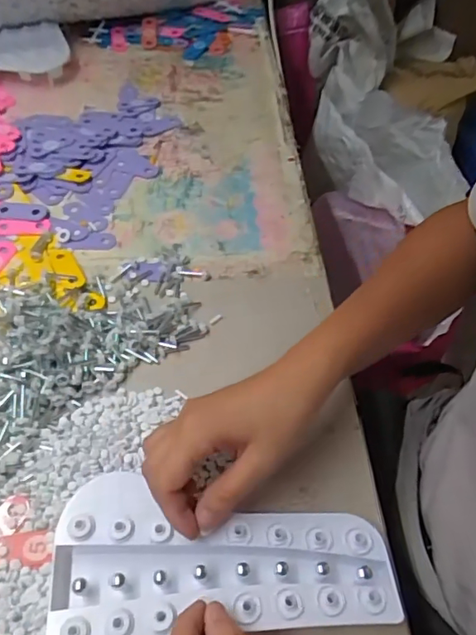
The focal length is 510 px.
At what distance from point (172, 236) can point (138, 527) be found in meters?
0.314

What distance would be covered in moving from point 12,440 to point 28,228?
9.92 inches

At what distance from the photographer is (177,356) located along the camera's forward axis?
1.541 feet

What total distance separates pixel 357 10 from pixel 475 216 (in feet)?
2.758

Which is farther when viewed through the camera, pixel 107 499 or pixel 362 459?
pixel 362 459

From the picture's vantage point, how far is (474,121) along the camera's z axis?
1324 millimetres

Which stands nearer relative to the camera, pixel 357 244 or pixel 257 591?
pixel 257 591

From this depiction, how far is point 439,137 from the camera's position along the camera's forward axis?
92.8cm

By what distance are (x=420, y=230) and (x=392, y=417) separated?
0.221 meters

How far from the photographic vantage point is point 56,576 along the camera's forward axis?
0.332m

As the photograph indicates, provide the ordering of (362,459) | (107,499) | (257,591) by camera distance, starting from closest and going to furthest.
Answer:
(257,591)
(107,499)
(362,459)

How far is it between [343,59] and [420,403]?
0.823m

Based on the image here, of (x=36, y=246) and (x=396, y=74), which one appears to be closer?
(x=36, y=246)

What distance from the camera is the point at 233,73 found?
30.19 inches

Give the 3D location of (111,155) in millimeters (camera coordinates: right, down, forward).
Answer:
(-156, -198, 629)

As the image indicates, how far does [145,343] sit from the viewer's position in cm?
46.2

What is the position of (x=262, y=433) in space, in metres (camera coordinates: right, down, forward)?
(0.016, 0.076, 0.331)

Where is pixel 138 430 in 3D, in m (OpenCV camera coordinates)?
(-0.083, 0.095, 0.419)

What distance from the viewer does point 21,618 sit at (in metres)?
0.335

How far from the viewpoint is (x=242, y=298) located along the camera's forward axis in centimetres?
51.2

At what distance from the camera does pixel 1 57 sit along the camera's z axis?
704 millimetres

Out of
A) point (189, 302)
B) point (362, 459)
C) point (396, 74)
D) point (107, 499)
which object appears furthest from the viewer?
point (396, 74)

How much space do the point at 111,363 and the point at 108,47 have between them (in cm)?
59.2
